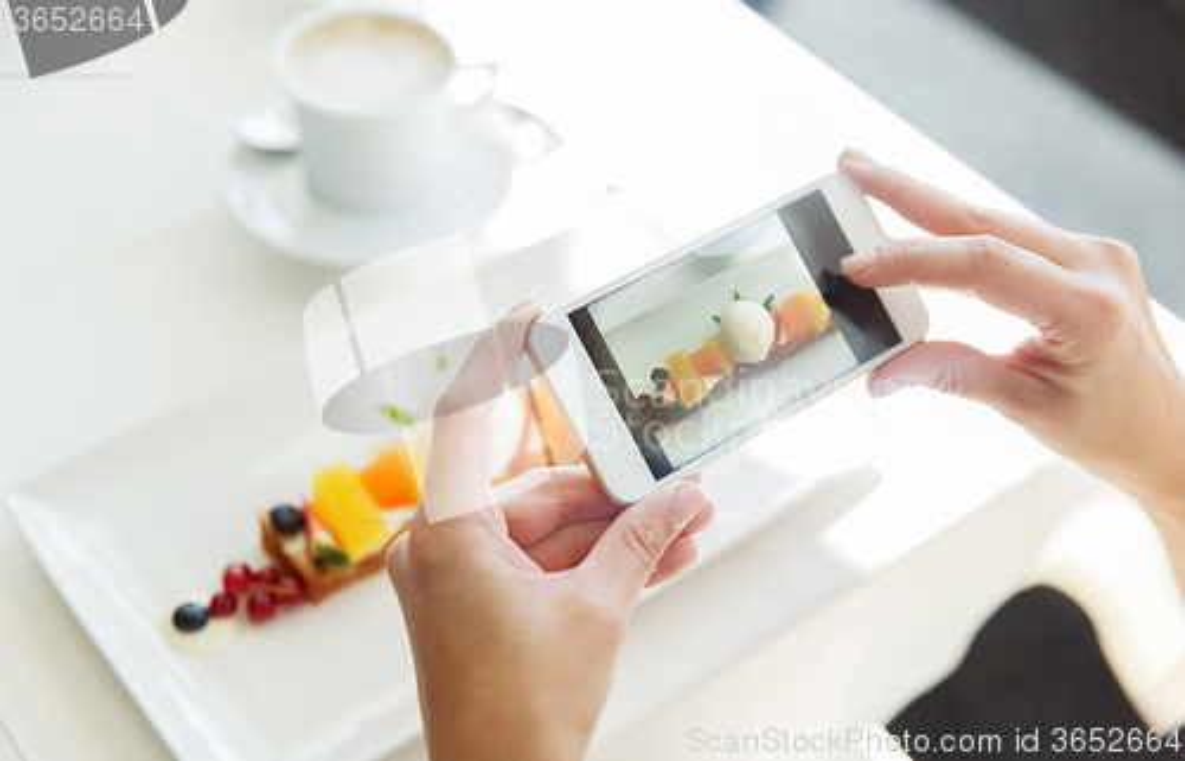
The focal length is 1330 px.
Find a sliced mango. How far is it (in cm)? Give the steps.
Position in the image: (349, 510)
Endpoints: (325, 470), (370, 553)
Size in the image = √((370 - 325)² + (553 - 470)²) = 94 px
True size ≈ 3.6 cm
Distance from the camera = focal length × true size / size in the image = 1330 × 3.6 / 94 = 50.9 cm
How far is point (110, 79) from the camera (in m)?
0.638
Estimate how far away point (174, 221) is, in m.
0.588
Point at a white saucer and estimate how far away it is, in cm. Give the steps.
Position in the image: (354, 228)
Endpoints: (231, 212), (508, 188)
Size in the image = √((508 - 231)² + (212 - 188)²) = 278 px
True size ≈ 12.2 cm
Distance from the camera = focal length × true size / size in the image = 1330 × 12.2 / 278 = 58.4 cm
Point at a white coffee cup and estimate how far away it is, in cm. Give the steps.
Position in the image: (368, 100)
Endpoints: (344, 10), (396, 205)
Size in the image = √((396 - 344)² + (205 - 10)²) = 202 px
True size ≈ 8.6 cm
Distance from the camera = focal length × true size / size in the image = 1330 × 8.6 / 202 = 56.6 cm
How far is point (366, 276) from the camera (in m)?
0.578
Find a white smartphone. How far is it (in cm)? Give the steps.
Position in the image: (721, 337)
Endpoints: (565, 423), (882, 238)
Size in the image = √((882 - 565)² + (423 - 238)²) = 367 px
True size ≈ 13.4 cm
Distance from the camera = focal length × true size / size in the image = 1330 × 13.4 / 367 = 48.6 cm
